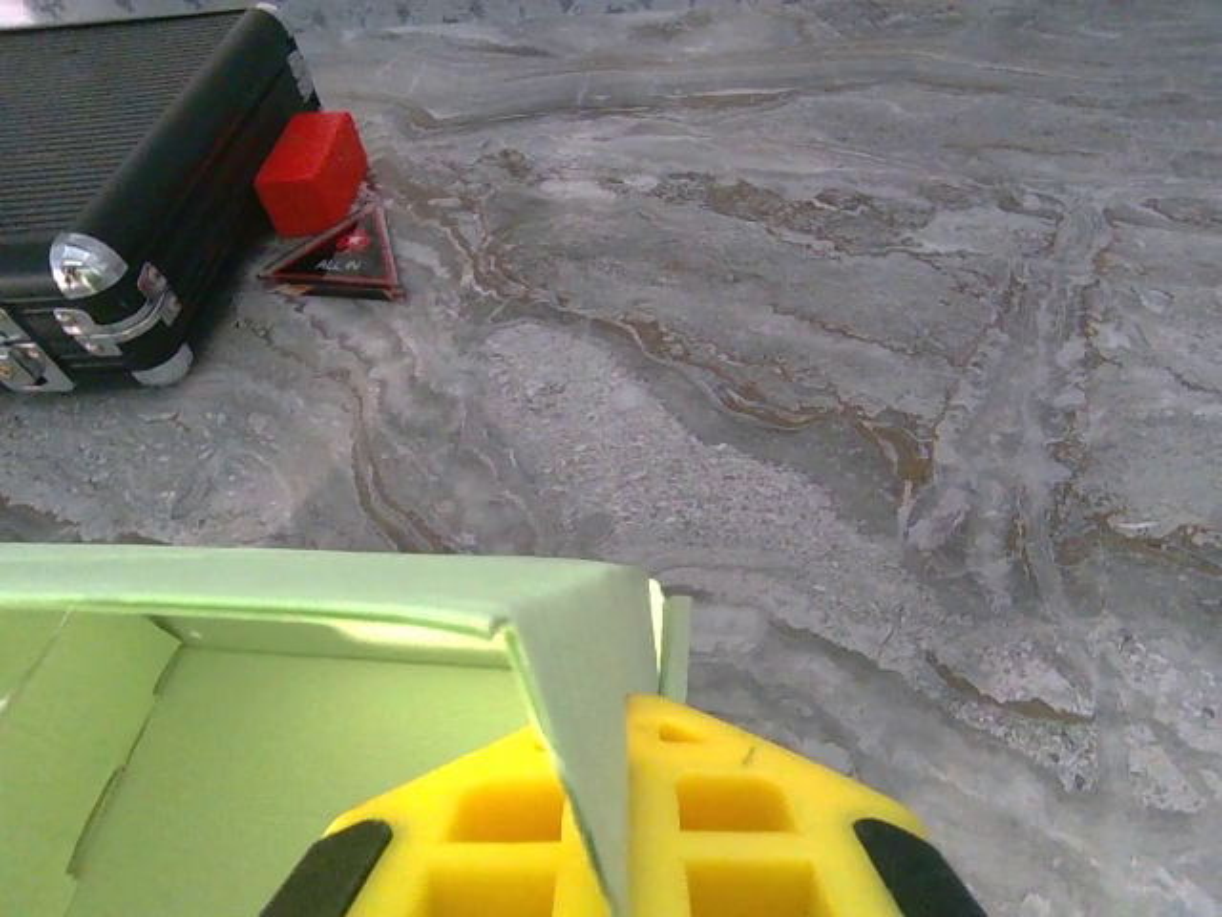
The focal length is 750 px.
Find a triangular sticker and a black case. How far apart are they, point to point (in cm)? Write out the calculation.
Triangular sticker: at (350, 258), depth ≈ 32.0 cm
Black case: at (142, 125), depth ≈ 28.9 cm
Offset across the image ≈ 8.4 cm
Depth offset = 32.0 - 28.9 = 3.1 cm
Total distance = sqrt(offset across the image^2 + depth offset^2) = sqrt(8.4^2 + 3.1^2) = 9.0 cm
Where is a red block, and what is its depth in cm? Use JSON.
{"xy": [308, 182], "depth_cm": 32.6}
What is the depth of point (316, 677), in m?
0.22
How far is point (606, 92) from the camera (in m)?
0.41
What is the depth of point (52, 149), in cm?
28.5
